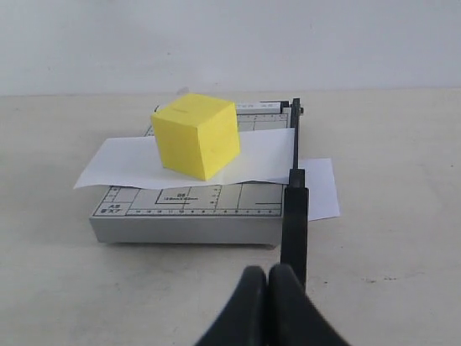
> Quick check: width of the yellow cube near (196, 135) (centimetres)?
Around 8.2 centimetres.
> Which of the yellow cube near (196, 135) and the white paper near (117, 166) is the camera farther from?
The white paper.
> From where this photo was taken, how far away is the grey gridded cutter board near (185, 213) (centimetres)?
Around 36.8 centimetres.
